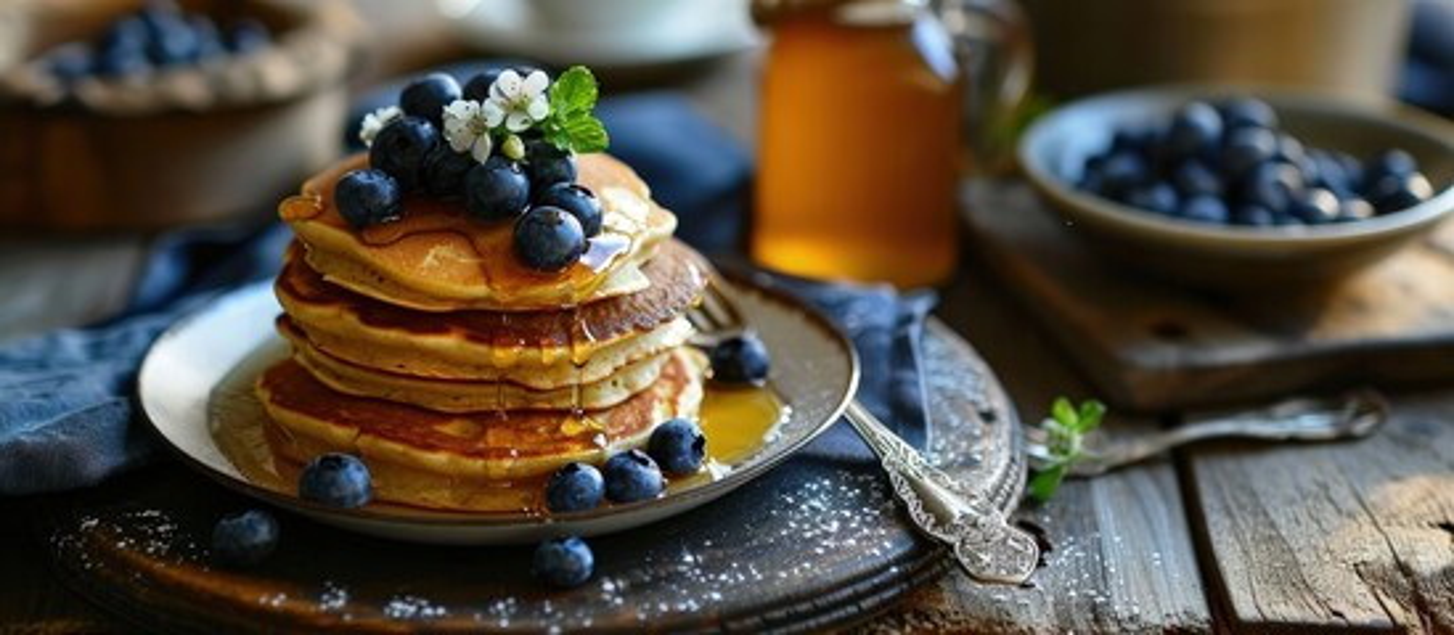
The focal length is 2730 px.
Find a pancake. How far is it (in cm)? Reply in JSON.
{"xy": [470, 437], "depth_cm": 66.4}
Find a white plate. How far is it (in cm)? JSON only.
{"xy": [250, 342], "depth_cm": 74.7}
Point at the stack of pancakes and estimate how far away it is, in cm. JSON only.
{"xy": [480, 345], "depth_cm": 65.4}
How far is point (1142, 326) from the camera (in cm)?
81.1
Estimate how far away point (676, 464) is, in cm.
66.9
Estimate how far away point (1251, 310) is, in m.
0.824
